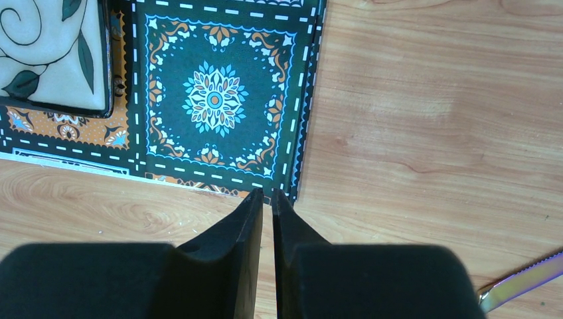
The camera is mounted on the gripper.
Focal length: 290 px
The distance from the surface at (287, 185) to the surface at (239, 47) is 101 mm.
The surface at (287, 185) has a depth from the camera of 208 mm.
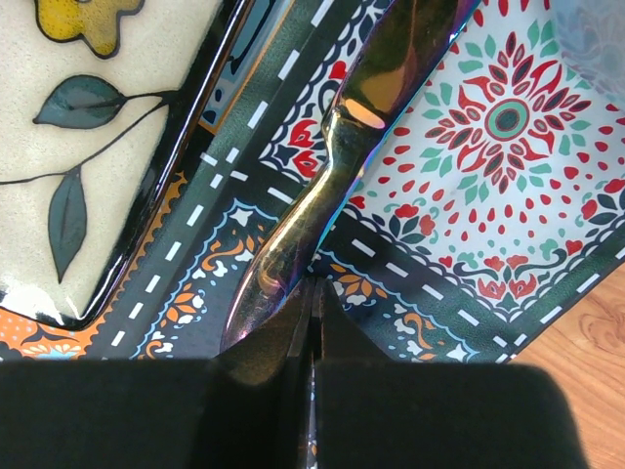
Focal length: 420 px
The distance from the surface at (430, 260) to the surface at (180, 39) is 99 mm.
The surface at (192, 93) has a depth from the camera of 104 mm.
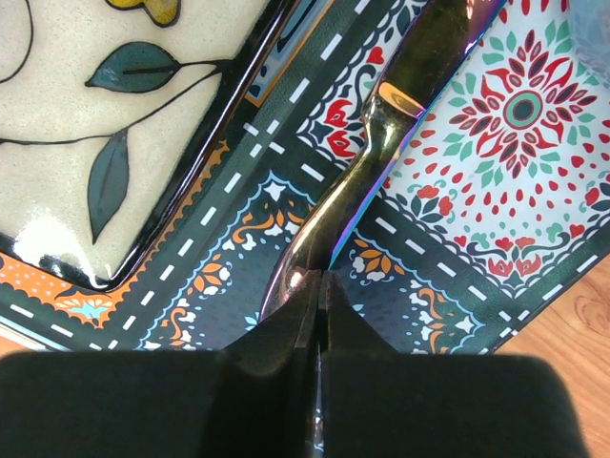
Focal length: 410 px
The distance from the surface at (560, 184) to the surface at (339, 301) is 91 mm.
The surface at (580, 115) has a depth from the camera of 125 mm.
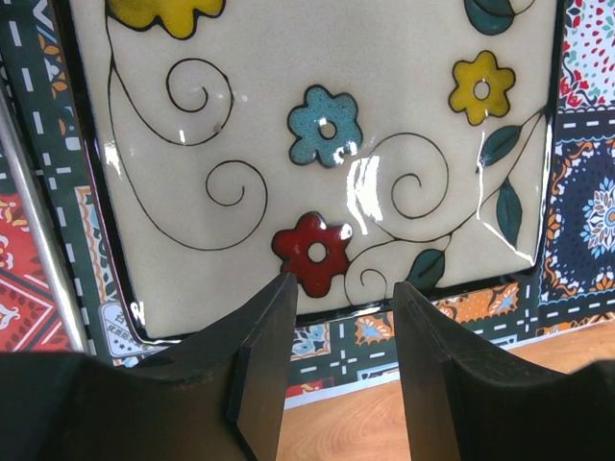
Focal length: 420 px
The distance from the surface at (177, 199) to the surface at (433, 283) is 130 mm.
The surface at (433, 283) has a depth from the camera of 209 mm.
